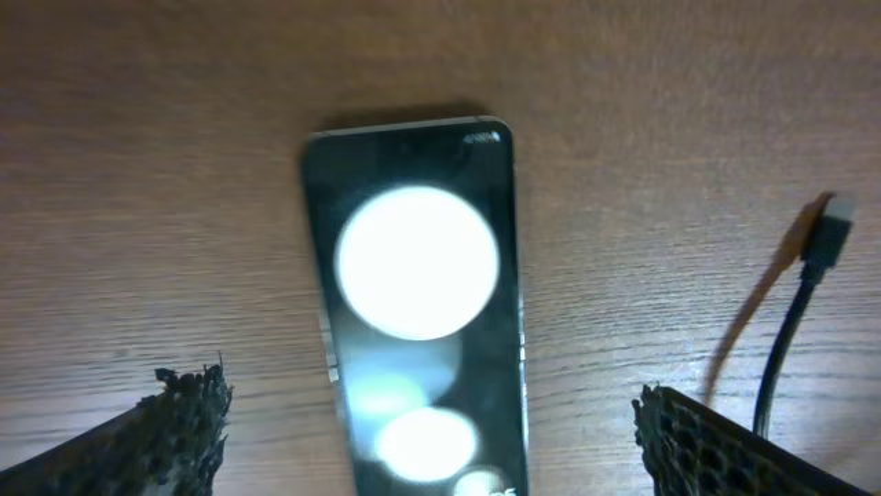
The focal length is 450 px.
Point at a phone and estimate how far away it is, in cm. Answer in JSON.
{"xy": [408, 183], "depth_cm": 14.9}
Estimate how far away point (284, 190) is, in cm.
15.5
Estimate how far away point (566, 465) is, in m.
0.19
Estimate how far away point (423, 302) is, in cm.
16.1
